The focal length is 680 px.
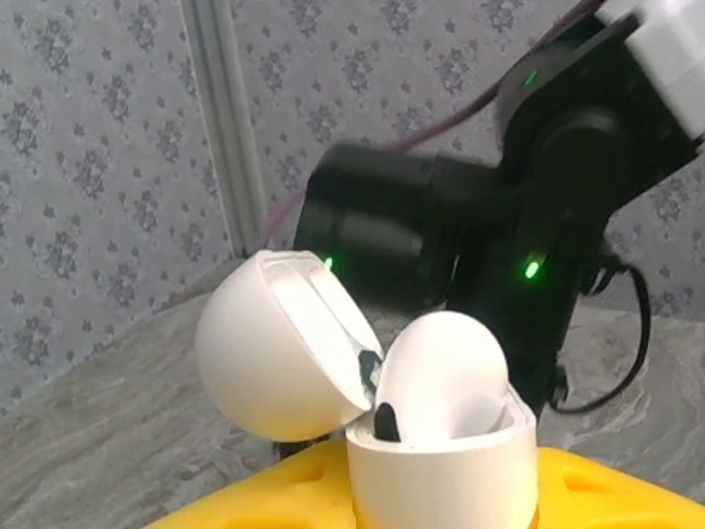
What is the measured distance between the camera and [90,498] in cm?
53.5

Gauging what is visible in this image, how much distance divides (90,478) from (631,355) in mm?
468

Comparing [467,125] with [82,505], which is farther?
[467,125]

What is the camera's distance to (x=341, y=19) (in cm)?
77.1

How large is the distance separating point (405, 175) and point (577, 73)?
0.07 metres

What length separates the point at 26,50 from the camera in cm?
64.9

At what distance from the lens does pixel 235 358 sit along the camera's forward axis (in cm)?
8.1

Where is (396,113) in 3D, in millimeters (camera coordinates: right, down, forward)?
(53, -179, 793)

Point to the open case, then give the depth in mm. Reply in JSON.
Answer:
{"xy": [438, 502], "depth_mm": 66}

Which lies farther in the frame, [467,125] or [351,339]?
[467,125]

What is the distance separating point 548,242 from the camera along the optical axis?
0.808ft

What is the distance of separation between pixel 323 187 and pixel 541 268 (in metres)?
0.09

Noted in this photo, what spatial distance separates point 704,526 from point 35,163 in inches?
27.89

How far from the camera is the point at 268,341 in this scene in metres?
0.08

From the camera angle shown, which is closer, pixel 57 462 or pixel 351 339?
pixel 351 339

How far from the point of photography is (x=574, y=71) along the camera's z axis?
0.732ft

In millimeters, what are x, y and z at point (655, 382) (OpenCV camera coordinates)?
(261, 102, 564)

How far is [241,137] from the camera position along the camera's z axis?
0.90 metres
